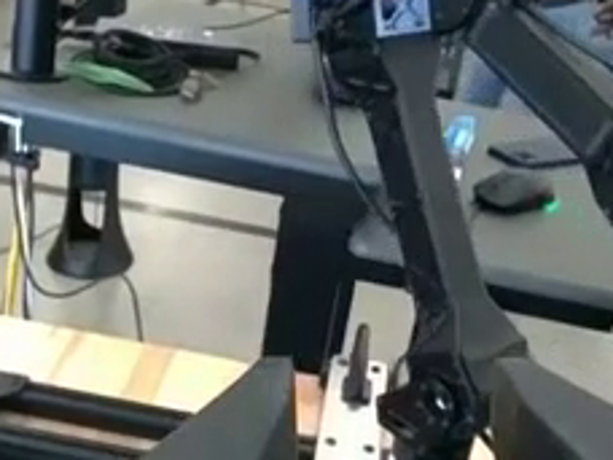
**distance camera the point at (111,36)
(in inches) Roughly is fine. Return JSON.**
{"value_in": 40}

**Would you say the point at (162,192) or the point at (251,122) is farther from the camera? Return JSON.**
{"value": "point at (162,192)"}

**How far does the camera sit from the point at (356,87) in inches? Roughly is fine. Return JSON.**
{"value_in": 23}

**What's the depth of the point at (525,294) in this frame in inches? Roughly is fine. Return JSON.**
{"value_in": 35}

**In this picture, how far from the camera is the point at (493,281) in inches? Roughly is fine. Return JSON.**
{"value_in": 35}

**How far is the point at (229,162) from where the picture was taken in inches? Roughly is fine. Return JSON.**
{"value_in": 36}

